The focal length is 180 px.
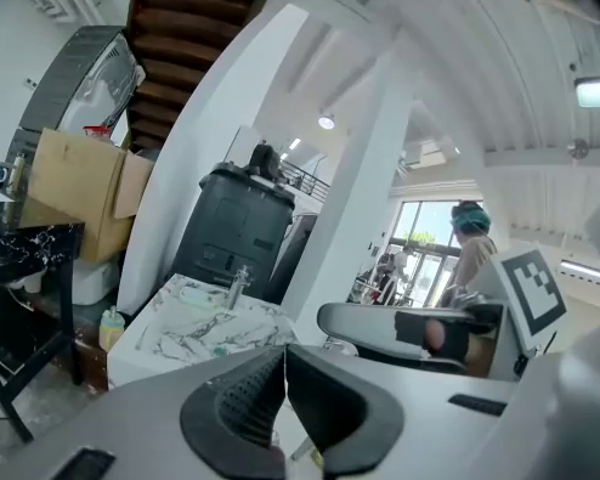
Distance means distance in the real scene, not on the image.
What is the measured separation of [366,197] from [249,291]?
2.595 feet

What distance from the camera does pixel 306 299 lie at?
0.781 m

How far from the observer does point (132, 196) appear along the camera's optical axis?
1.966 feet

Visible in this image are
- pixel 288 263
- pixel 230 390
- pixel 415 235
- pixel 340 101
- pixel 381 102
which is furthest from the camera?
pixel 415 235

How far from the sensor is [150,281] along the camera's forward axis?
2.786ft

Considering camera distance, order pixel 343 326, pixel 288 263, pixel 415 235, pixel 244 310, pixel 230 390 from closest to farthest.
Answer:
pixel 230 390
pixel 343 326
pixel 244 310
pixel 288 263
pixel 415 235

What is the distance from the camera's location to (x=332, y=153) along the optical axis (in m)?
5.658

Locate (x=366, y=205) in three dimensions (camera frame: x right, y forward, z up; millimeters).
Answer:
(308, 837, 161)

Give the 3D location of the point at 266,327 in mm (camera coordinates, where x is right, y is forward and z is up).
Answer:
(-119, 608, -317)

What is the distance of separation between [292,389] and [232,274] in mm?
929

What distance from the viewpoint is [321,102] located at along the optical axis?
471.0 cm

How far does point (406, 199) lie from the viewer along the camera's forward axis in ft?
21.666

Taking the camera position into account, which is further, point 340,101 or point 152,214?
point 340,101

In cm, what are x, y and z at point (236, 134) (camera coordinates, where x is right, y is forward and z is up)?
(-74.8, 202.1, 130.4)

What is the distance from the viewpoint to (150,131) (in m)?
1.757

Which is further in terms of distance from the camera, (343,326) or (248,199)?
(248,199)

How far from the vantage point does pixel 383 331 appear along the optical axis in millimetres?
105

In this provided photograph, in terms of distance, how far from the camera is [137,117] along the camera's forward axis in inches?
63.49

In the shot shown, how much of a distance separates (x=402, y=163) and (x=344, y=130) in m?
2.215

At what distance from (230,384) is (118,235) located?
3.106 feet

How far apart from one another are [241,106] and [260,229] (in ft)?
4.461

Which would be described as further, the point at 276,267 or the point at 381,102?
the point at 276,267

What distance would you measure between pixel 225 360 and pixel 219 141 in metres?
1.687
